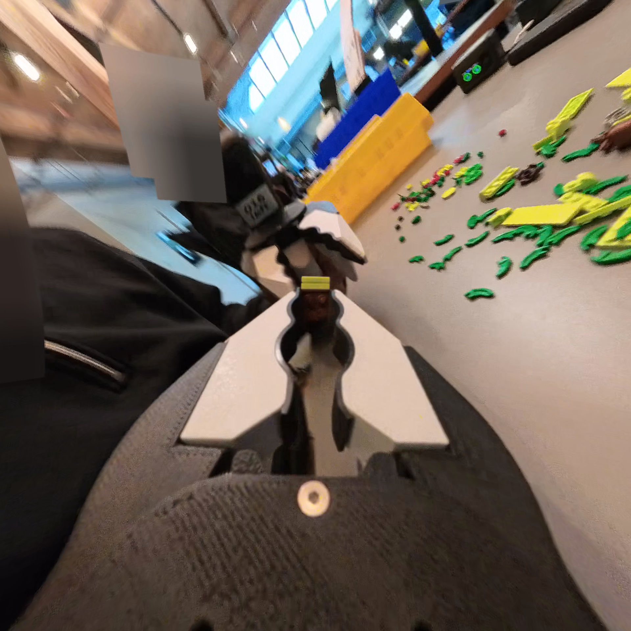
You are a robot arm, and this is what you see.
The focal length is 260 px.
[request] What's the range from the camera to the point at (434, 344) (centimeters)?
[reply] 18.6
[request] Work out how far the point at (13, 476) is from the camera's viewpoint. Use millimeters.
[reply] 137
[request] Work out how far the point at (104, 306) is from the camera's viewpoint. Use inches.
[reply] 10.0
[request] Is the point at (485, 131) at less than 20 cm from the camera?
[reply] no
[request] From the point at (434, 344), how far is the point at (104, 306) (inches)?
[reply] 11.6
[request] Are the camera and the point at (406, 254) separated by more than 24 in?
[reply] no
